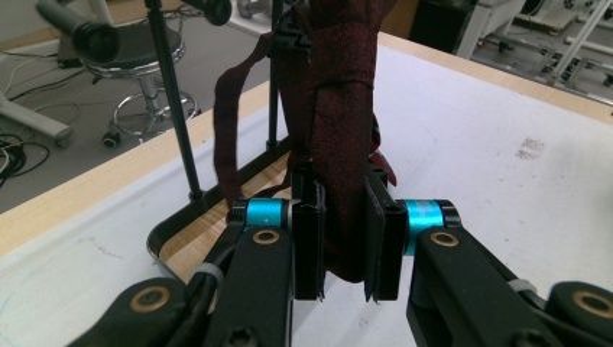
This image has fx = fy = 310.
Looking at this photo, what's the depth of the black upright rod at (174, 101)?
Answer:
19.2cm
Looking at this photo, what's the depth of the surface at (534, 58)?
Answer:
211.4cm
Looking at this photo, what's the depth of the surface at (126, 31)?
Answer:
108.6cm
